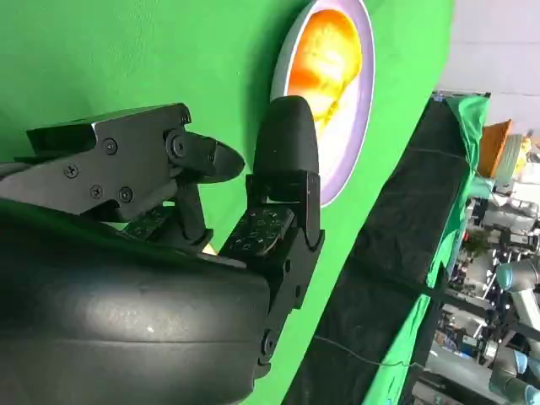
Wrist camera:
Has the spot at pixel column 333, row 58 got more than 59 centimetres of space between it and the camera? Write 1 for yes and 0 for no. 0
